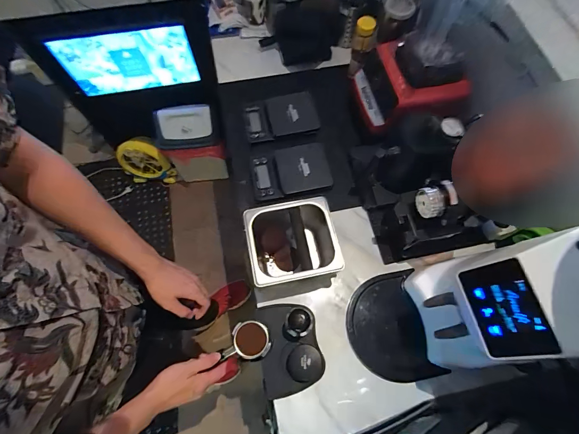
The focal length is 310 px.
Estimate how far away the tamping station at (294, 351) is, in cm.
60.4
